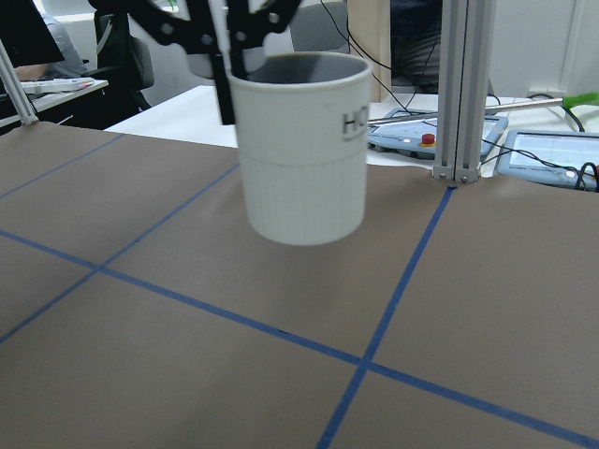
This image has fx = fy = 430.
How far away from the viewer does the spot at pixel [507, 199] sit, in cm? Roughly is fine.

62 cm

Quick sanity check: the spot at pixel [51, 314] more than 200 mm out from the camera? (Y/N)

Y

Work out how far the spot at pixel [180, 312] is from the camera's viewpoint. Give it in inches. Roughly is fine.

20 in

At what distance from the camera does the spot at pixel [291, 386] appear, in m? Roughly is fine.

0.41 m

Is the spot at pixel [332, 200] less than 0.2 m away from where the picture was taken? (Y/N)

N

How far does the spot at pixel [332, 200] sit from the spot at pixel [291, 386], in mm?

214 mm

